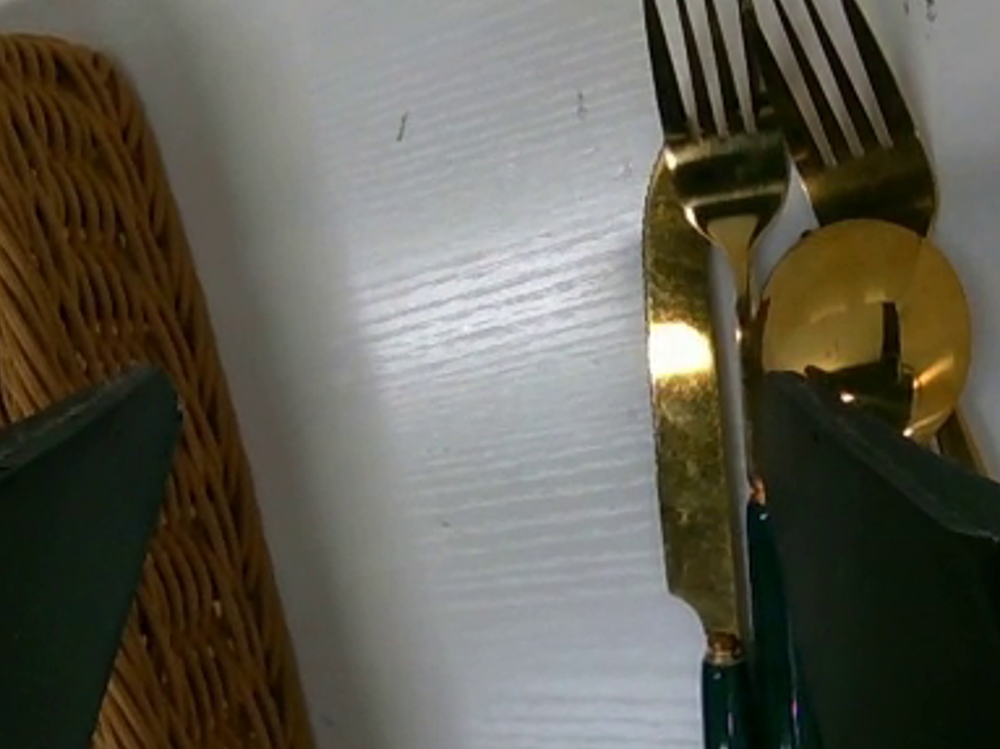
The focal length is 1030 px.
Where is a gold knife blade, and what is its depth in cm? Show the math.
Pixel: (695, 497)
Edge pixels: (661, 157), (711, 643)
Apparent size = √((711 - 661)² + (643 - 157)²) = 489 px
Real size ≈ 10.5 cm
Depth = focal length × real size / apparent size = 1030 × 10.5 / 489 = 22.1 cm
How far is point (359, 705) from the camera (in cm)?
26.9
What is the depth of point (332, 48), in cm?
25.4
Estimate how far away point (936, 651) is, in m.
0.088
